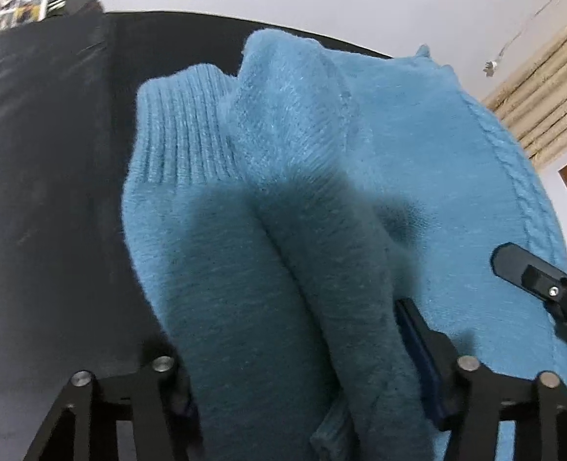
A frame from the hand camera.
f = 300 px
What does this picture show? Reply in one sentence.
A blue knitted garment lies folded on a dark surface, with black gripper parts visible along the bottom and right edges.
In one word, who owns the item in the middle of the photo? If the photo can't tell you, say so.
Unknown
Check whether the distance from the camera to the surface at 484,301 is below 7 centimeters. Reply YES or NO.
NO
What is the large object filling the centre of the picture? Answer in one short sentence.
It is a blue knitted garment that looks like a sweater.
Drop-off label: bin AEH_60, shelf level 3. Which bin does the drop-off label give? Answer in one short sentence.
The label gives bin AEH_60.
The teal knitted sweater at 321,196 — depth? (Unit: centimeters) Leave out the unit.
9.6
